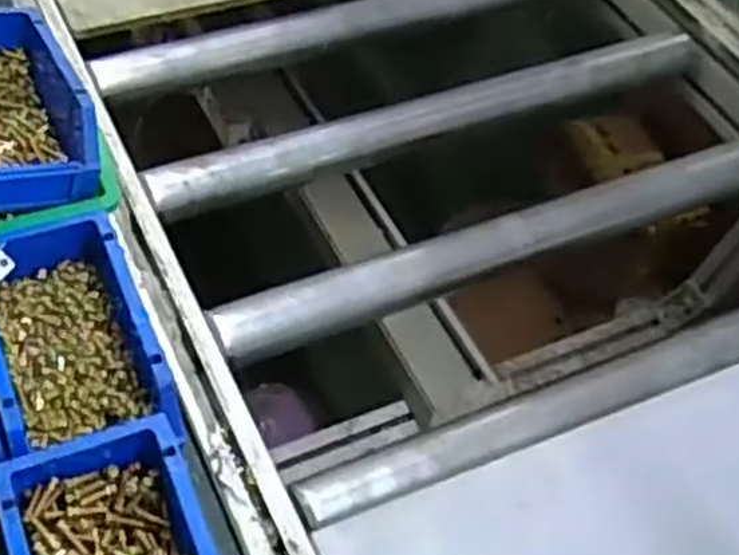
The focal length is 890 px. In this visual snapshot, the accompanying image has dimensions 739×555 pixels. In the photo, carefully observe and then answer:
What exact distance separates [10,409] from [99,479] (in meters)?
0.064

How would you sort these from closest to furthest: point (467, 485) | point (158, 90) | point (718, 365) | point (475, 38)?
1. point (467, 485)
2. point (718, 365)
3. point (158, 90)
4. point (475, 38)

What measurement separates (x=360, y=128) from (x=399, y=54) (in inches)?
49.02

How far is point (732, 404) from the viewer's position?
0.691 m

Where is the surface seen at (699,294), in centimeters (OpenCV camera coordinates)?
(36.5, 1.8, 108.7)

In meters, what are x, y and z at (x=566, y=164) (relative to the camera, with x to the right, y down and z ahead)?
(0.332, -0.198, 1.627)

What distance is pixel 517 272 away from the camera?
161.7 centimetres

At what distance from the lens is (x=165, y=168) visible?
73.0 cm

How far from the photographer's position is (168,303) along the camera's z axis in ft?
2.100

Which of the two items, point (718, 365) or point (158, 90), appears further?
point (158, 90)

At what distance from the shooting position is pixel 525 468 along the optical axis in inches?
24.26

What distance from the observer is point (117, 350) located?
0.543 metres

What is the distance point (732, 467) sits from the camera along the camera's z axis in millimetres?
656

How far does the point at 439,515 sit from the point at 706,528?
17.9 centimetres

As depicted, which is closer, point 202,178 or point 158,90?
point 202,178

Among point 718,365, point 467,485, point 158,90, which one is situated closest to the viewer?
point 467,485

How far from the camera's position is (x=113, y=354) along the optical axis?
0.541 m

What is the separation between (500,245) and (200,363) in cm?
28.0

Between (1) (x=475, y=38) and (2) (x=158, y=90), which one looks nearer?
(2) (x=158, y=90)

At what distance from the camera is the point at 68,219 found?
21.79 inches

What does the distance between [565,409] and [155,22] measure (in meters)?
0.498

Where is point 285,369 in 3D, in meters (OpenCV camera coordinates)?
(-0.149, 0.157, 1.524)

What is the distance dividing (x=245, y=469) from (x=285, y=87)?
2.195ft
